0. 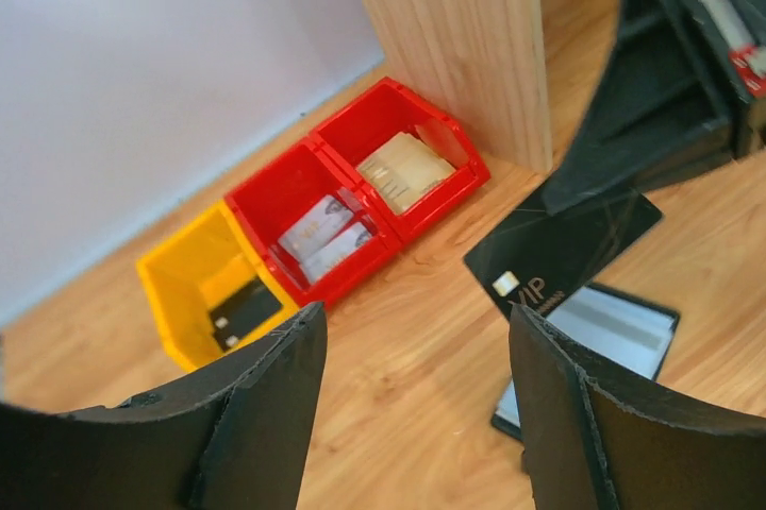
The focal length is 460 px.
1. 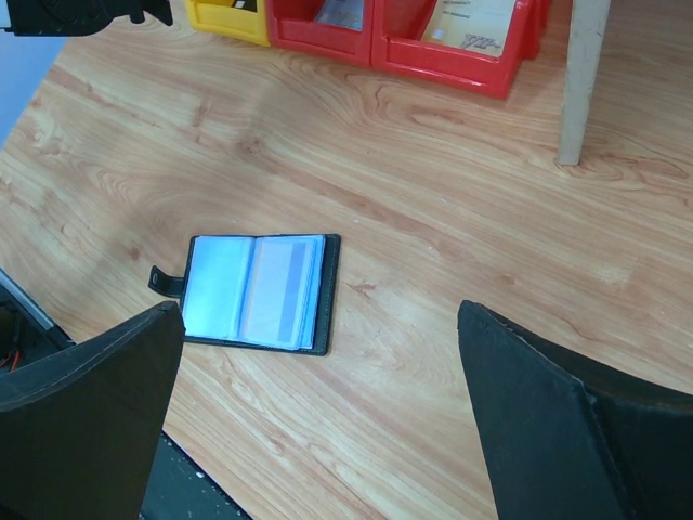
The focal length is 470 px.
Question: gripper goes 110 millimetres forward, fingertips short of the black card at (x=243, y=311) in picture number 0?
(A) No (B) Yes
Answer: (B)

